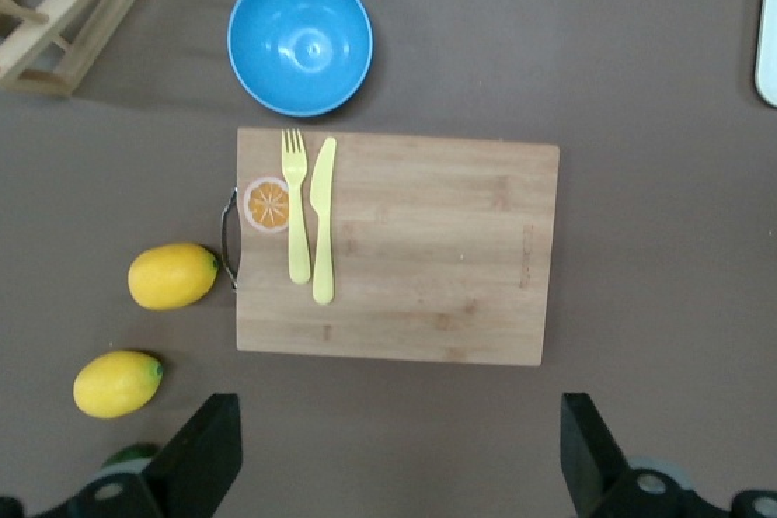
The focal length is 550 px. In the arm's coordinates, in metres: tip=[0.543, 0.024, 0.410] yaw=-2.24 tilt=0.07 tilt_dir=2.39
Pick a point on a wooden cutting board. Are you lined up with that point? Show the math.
Wooden cutting board: pixel (442, 222)
Where the gripper would land: (429, 200)
Gap right in the image ≈ 0.013 m
Gap up in the image ≈ -0.023 m
Image right, in the arm's axes = (cos(yaw), sin(yaw)) = (cos(-2.24), sin(-2.24)) = (-0.620, -0.784)
Image up, in the arm's axes = (-sin(yaw), cos(yaw)) = (0.784, -0.620)
Move = gap right × image right + gap up × image up = 0.013 × (-0.620, -0.784) + (-0.023) × (0.784, -0.620) = (-0.026, 0.004) m
New position = tip + move = (0.543, 0.024) + (-0.026, 0.004) = (0.517, 0.028) m
Distance to move = √((-0.026)² + 0.004²) = 0.026 m
Lined up (within 0.02 m)? 0.026 ≥ 0.02, so no
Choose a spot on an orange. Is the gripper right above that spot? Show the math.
Orange: pixel (265, 200)
Where the gripper would land: (429, 200)
Gap right in the image ≈ -0.168 m
Gap up in the image ≈ 0.004 m
Image right, in the arm's axes = (cos(yaw), sin(yaw)) = (cos(-2.24), sin(-2.24)) = (-0.620, -0.784)
Image up, in the arm's axes = (-sin(yaw), cos(yaw)) = (0.784, -0.620)
Move = gap right × image right + gap up × image up = -0.168 × (-0.620, -0.784) + 0.004 × (0.784, -0.620) = (0.107, 0.129) m
New position = tip + move = (0.543, 0.024) + (0.107, 0.129) = (0.650, 0.153) m
Distance to move = √(0.107² + 0.129²) = 0.168 m
Lined up (within 0.02 m)? 0.168 ≥ 0.02, so no
